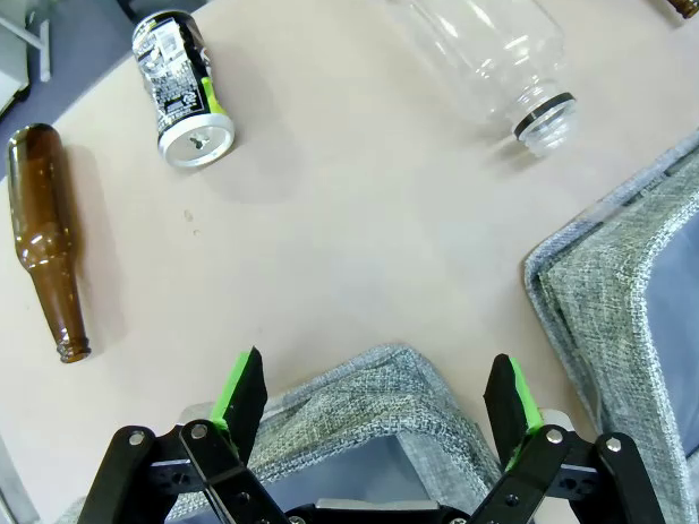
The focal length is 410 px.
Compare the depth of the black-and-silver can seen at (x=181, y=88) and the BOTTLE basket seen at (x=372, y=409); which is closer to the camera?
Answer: The BOTTLE basket.
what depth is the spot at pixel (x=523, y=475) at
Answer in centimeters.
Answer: 8.4 centimeters.
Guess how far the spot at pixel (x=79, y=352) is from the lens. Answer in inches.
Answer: 9.4 inches.
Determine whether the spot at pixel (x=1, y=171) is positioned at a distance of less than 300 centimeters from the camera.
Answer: Yes.
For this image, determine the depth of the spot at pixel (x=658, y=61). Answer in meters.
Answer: 0.225 meters.
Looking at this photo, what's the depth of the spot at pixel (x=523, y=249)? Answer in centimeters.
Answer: 23.3 centimeters.
